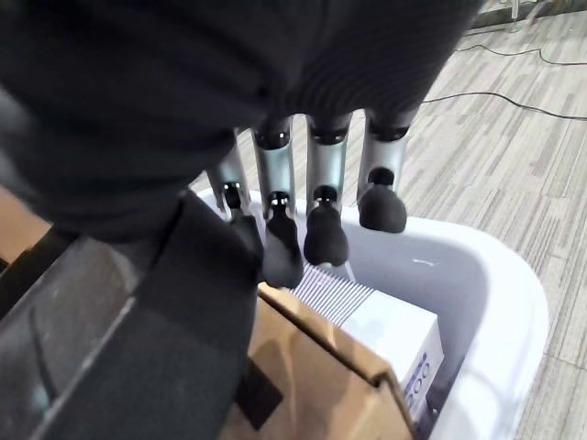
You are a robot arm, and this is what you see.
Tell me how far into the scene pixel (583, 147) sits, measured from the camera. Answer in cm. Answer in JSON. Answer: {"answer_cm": 91.7}
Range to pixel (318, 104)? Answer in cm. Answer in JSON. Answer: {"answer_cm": 7.7}
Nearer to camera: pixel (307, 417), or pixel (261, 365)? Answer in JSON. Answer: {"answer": "pixel (307, 417)"}
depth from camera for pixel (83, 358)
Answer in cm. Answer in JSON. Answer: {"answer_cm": 8.6}
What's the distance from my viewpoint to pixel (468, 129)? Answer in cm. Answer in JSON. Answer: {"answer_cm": 118.9}
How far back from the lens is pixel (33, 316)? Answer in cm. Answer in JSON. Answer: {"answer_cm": 12.6}
